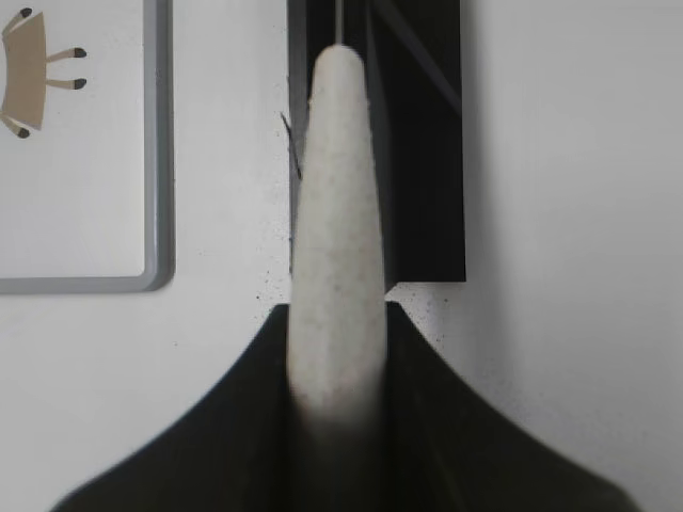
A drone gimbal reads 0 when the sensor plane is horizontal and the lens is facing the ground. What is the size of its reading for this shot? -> Around 9°
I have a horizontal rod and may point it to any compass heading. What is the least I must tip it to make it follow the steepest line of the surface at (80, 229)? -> Around 0°
